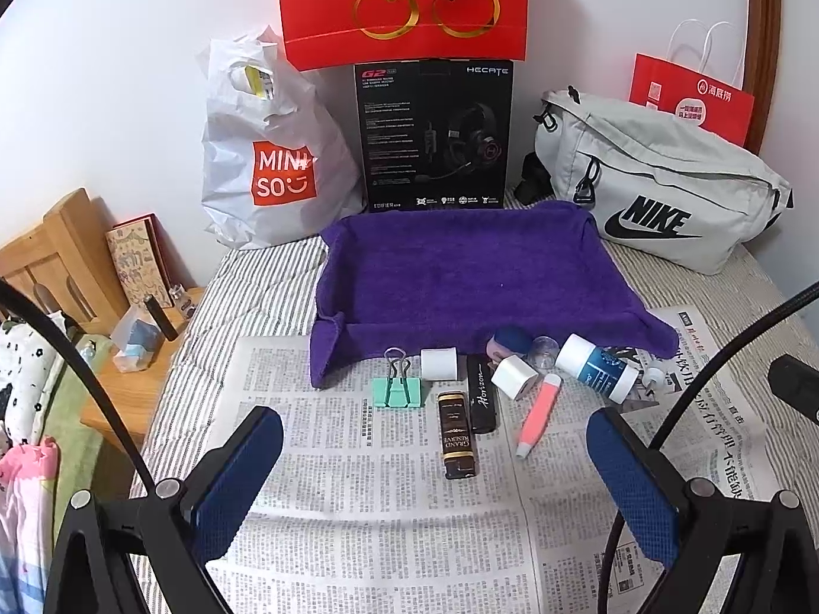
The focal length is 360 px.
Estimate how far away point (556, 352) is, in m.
0.333
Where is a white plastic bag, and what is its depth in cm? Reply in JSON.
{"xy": [282, 173], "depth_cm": 39.8}
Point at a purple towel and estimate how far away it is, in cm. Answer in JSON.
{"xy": [436, 277], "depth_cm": 42.5}
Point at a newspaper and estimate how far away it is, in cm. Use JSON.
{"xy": [360, 556], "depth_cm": 21.1}
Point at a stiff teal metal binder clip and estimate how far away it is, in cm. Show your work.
Position in the image: (400, 392)
Edges: (375, 378), (416, 378)
Apparent size = 416 - 375 = 41 px
Physical size ≈ 3.6 cm
Distance from the camera = focal length · physical size / apparent size = 360 · 3.6 / 41 = 31.6 cm
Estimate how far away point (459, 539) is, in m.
0.221
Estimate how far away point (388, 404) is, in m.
0.308
